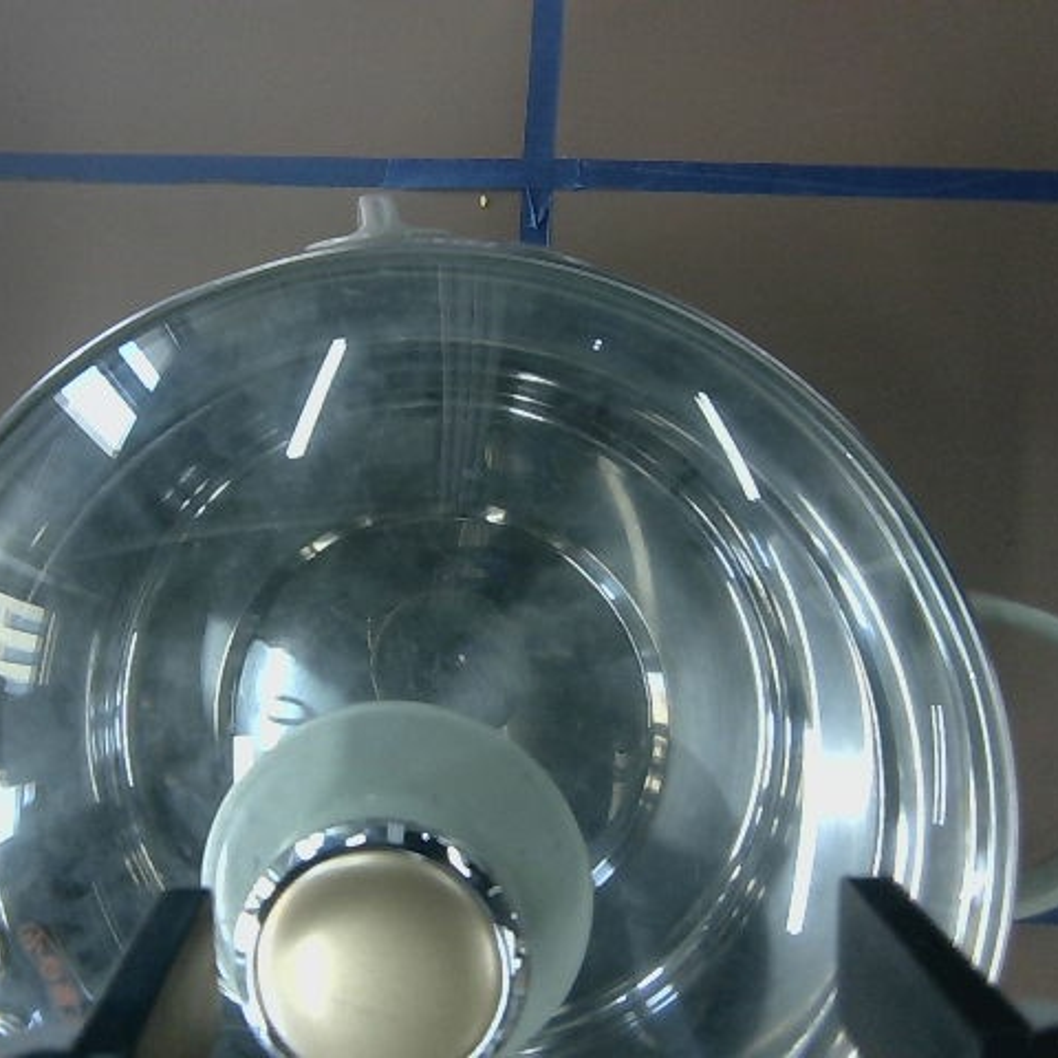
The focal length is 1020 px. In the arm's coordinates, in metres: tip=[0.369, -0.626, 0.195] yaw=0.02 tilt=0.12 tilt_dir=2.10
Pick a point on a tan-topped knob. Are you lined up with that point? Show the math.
Tan-topped knob: at (375, 955)
Going straight down, the gripper lands at: (518, 905)
Error right in the picture ≈ -0.022 m
Error up in the picture ≈ -0.005 m
Picture right, in the arm's axes = (cos(yaw), sin(yaw)) = (cos(0.02), sin(0.02)) = (1.000, 0.020)
Picture up, in the arm's axes = (-sin(yaw), cos(yaw)) = (-0.020, 1.000)
Move = error right · picture right + error up · picture up = -0.022 · (1.000, 0.020) + (-0.005) · (-0.020, 1.000) = (-0.022, -0.005) m
Goal = tip + move = (0.369, -0.626) + (-0.022, -0.005) = (0.347, -0.631) m
Length of the move = √((-0.022)² + (-0.005)²) = 0.023 m
Lined up (within 0.02 m)? 0.023 ≥ 0.02, so no
